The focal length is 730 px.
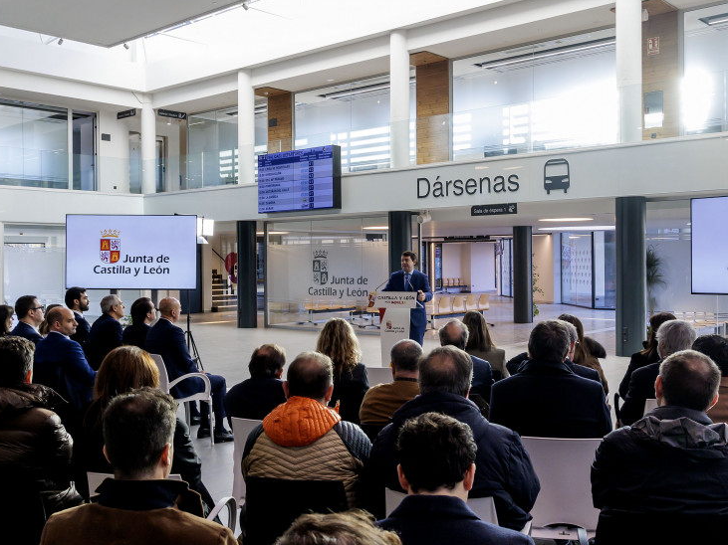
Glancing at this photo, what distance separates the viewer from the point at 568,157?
11970 mm

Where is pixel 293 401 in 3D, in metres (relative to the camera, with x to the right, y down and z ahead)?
(-0.29, 0.52, 2.96)

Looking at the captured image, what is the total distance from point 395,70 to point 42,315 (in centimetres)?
939

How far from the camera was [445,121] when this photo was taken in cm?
1368

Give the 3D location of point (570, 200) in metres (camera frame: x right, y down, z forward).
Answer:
(3.40, -1.19, 12.20)

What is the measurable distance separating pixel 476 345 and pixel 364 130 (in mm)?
10572

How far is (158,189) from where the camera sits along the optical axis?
18.4 m

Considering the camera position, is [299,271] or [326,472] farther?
[299,271]

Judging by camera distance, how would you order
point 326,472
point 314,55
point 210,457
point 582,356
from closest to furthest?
point 326,472, point 582,356, point 210,457, point 314,55

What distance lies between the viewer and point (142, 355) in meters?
3.73

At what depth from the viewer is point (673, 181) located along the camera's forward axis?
10969mm

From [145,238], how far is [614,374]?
6703 mm

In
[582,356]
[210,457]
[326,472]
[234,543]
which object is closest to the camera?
[234,543]

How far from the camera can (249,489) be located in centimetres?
266

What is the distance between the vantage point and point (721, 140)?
10569 millimetres

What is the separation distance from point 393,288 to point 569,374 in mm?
5693

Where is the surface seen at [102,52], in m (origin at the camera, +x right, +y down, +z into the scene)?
(-6.48, -5.45, 18.01)

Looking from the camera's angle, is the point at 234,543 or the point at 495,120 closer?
the point at 234,543

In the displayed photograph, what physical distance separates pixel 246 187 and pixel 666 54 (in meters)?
8.93

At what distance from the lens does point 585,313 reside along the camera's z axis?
21209 millimetres

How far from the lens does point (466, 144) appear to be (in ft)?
43.9

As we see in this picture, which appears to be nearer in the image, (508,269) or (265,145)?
(265,145)

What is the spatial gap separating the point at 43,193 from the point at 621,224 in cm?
1229
